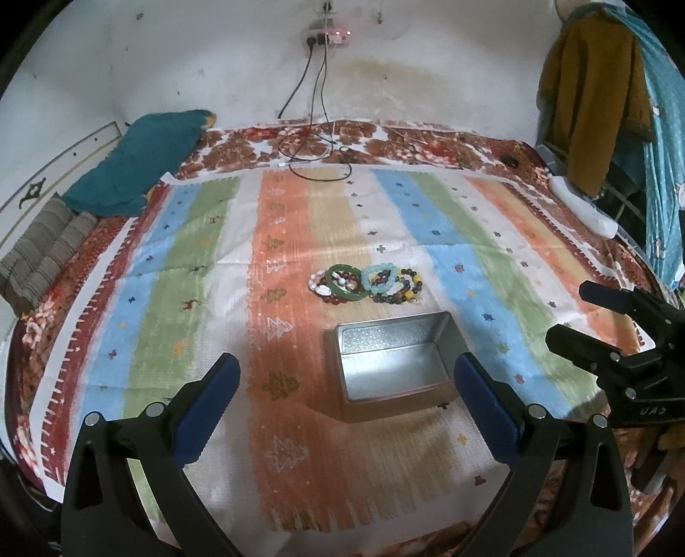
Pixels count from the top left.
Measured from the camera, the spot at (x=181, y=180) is 67.9 cm away.
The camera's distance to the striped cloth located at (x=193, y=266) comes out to 42.3 cm.
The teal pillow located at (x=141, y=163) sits 58.3 cm from the camera.
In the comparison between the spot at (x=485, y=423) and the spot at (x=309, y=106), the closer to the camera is the spot at (x=485, y=423).
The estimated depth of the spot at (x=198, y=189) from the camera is 63.6 cm.
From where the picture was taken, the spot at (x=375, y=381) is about 30.3 cm away.
